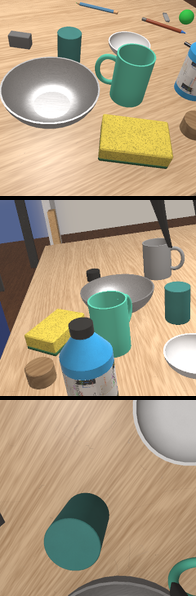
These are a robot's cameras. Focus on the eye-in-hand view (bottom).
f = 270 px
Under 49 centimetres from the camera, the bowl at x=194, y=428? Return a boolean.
true

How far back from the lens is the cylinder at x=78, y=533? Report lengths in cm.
22.5

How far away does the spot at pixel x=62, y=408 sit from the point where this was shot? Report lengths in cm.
26.8

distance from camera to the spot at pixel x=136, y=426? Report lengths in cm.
23.5

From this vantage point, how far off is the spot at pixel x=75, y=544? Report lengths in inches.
9.0

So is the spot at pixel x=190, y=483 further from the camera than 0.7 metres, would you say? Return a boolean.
false

